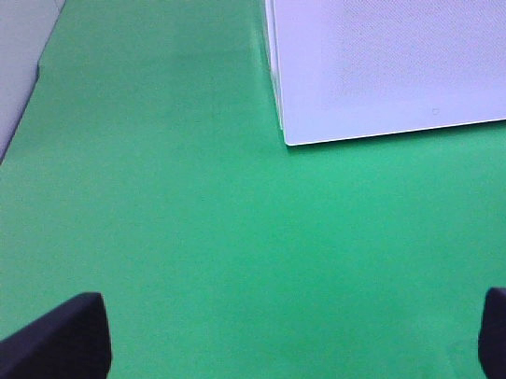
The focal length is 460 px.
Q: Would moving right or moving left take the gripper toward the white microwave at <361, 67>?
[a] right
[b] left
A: a
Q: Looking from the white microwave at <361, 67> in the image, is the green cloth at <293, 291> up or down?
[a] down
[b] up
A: a
